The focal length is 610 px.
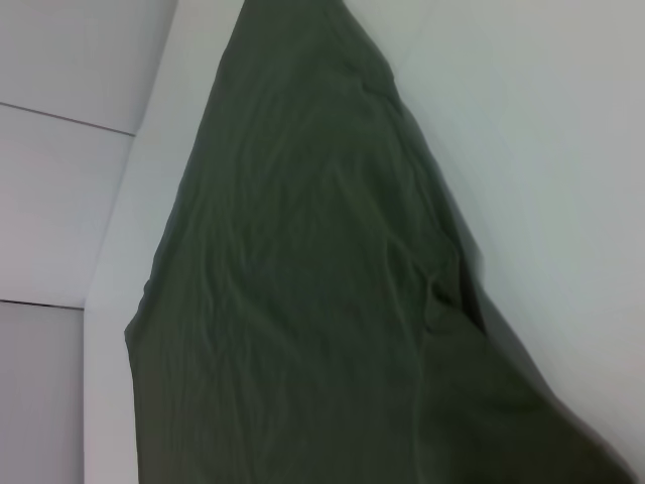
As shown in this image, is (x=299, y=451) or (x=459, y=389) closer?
(x=459, y=389)

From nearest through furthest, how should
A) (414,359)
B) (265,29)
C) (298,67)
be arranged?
(414,359) < (298,67) < (265,29)

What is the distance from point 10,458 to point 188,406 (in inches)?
22.51

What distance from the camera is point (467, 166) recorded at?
26.2 centimetres

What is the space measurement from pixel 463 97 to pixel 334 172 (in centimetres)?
10.7

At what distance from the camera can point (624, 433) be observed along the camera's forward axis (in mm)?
182

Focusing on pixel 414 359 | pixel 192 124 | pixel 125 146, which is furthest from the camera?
pixel 125 146

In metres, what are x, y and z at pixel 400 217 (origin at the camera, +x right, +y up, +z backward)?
(0.033, 0.012, -0.283)

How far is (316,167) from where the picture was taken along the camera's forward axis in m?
0.382

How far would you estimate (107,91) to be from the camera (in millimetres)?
911

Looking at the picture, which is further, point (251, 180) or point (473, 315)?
point (251, 180)

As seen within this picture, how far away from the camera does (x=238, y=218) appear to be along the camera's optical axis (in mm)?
492

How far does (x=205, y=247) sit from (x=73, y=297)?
0.702m

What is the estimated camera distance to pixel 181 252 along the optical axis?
0.625 meters

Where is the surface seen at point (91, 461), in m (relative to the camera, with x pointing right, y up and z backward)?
(-0.348, -0.320, -0.904)

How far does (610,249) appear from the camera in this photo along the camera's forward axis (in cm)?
19.5

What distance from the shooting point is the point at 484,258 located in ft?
0.802

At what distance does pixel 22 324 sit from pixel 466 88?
3.433 ft

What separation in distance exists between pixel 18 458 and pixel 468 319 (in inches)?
36.61

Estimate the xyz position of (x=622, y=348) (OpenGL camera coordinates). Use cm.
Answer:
(8.9, -3.2, -18.7)

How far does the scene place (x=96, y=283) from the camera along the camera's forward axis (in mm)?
1092

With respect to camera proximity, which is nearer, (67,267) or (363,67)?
(363,67)

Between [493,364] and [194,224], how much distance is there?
434mm
